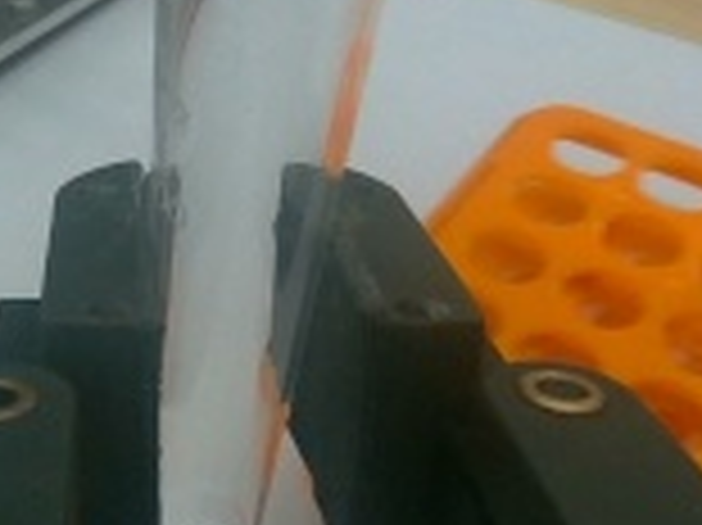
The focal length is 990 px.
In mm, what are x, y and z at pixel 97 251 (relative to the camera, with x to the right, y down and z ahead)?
(-22, -1, 85)

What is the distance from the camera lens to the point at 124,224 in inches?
3.51

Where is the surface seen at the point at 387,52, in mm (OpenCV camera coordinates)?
(12, -79, 377)

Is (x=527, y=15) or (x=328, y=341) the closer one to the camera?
(x=328, y=341)

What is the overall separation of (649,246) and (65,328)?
193 mm

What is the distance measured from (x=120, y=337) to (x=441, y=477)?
29 mm

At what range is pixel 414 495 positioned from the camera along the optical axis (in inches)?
3.34

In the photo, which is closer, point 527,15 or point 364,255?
point 364,255

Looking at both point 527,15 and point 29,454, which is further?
point 527,15

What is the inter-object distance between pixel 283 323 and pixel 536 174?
18.0cm

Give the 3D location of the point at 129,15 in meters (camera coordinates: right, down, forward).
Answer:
(-0.090, -0.100, 0.389)

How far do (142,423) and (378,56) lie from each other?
31.2 cm

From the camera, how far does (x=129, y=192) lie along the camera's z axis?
95 mm

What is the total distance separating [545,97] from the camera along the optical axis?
1.185ft

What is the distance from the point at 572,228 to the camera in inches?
9.67

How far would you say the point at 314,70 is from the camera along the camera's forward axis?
7.1cm

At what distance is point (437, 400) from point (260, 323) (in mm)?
16

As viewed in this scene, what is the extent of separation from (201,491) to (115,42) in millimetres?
309

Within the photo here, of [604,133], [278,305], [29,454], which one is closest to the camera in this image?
[29,454]

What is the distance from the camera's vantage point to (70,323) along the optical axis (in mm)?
75

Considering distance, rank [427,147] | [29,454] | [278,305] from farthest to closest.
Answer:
[427,147] > [278,305] > [29,454]

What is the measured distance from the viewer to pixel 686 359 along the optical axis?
22.4cm

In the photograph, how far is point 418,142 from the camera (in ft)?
1.12
